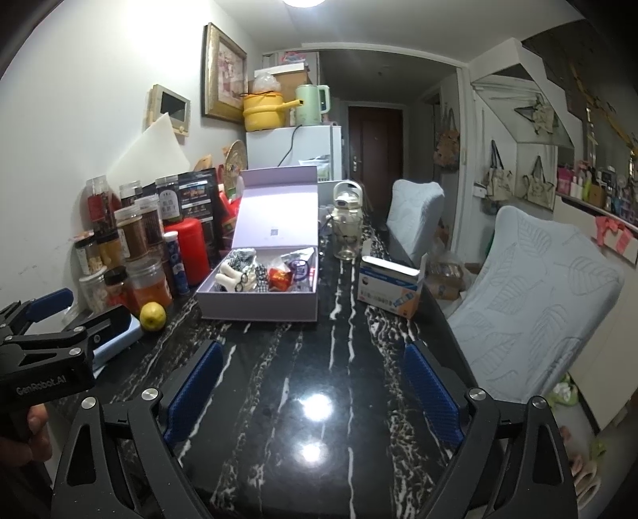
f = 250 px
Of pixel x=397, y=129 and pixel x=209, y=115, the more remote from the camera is pixel x=397, y=129.
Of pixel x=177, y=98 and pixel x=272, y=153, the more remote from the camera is pixel x=272, y=153.
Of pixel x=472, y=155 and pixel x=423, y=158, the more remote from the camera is pixel x=423, y=158.
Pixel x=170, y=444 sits 0.055 metres from the camera.
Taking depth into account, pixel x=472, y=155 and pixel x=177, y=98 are 2.084 metres apart.
